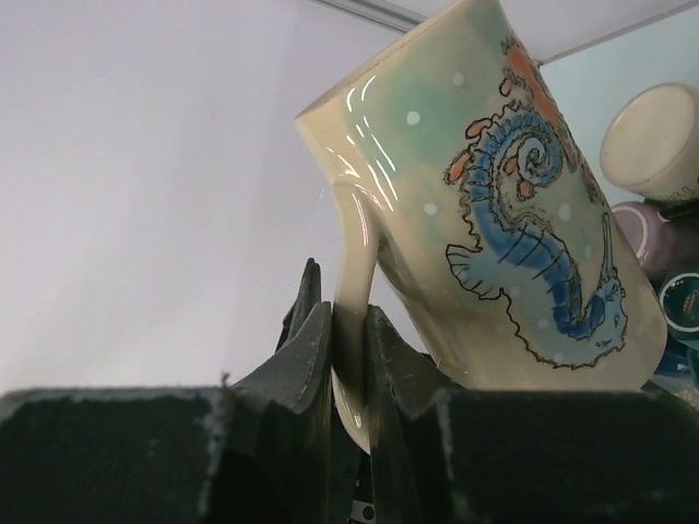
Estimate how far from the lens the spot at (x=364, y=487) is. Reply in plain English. I'd estimate 230 millimetres.
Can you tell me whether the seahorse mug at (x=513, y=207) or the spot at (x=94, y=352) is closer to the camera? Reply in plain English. Pretty sure it's the seahorse mug at (x=513, y=207).
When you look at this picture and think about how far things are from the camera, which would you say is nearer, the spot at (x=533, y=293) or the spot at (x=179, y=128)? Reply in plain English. The spot at (x=533, y=293) is nearer.
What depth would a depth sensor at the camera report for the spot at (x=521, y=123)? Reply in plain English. Approximately 133 millimetres.
